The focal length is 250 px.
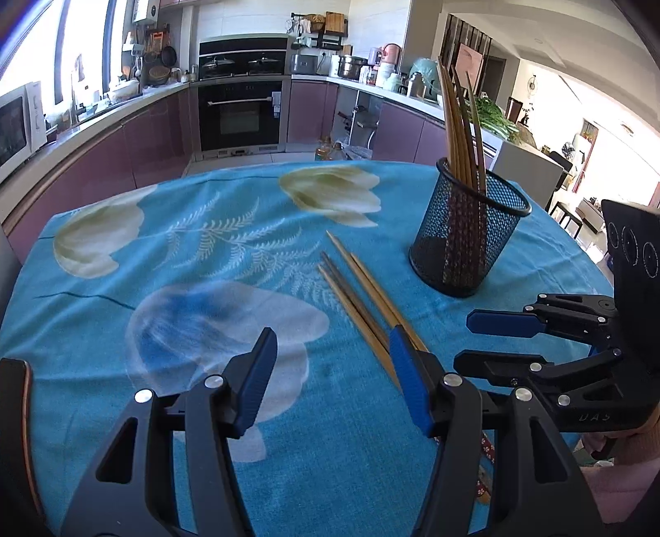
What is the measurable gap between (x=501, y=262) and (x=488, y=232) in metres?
0.123

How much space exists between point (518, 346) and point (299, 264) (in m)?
0.207

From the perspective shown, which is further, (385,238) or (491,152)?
(491,152)

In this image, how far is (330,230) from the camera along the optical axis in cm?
24.8

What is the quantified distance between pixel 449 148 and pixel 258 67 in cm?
236.5

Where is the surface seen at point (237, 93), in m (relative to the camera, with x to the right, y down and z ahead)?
(-0.814, -1.480, 1.702)

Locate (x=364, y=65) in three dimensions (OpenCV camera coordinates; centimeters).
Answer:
(25.7, -160.2, 154.7)

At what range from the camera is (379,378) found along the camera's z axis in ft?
0.482

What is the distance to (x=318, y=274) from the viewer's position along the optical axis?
20.5cm

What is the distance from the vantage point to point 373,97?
1339mm

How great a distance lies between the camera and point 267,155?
216.7 centimetres

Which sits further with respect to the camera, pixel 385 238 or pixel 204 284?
pixel 385 238

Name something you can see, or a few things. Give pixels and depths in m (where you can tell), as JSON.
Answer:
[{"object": "tablecloth", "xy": [165, 231], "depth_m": 0.211}, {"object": "oven", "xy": [241, 111], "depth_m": 1.831}, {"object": "black mesh cup", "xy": [465, 238]}]

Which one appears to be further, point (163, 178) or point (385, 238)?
point (163, 178)

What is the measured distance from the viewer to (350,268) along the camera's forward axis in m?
0.214

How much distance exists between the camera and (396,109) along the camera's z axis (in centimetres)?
108.9

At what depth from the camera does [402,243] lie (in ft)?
0.815

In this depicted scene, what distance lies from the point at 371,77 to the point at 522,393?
203.2 cm
